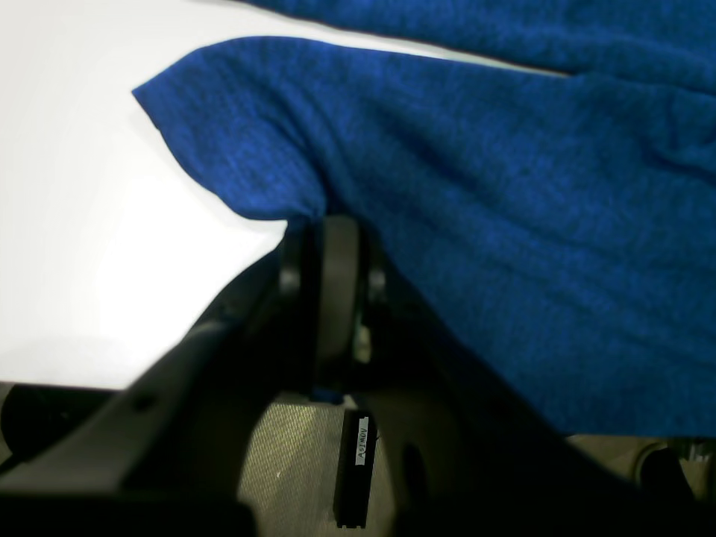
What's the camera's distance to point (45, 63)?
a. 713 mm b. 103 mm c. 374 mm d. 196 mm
b. 103 mm
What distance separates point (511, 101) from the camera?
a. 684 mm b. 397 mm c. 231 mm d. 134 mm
d. 134 mm
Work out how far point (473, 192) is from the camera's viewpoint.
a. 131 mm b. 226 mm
a. 131 mm
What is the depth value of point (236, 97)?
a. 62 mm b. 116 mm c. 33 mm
b. 116 mm
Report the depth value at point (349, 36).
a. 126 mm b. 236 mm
a. 126 mm
